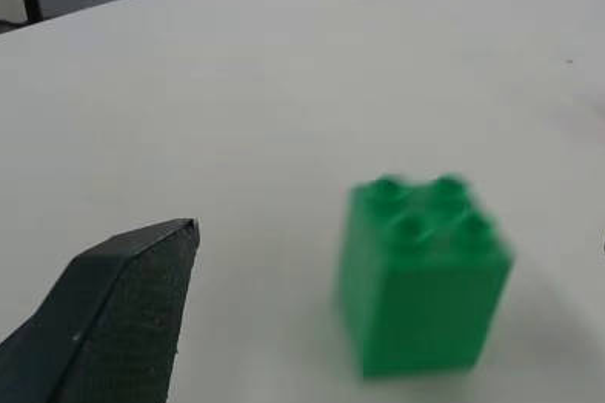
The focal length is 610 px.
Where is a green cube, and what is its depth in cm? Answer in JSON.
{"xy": [422, 271], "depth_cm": 12.3}
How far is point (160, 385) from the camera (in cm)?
8.3
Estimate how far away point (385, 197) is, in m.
0.13
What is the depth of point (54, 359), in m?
0.06
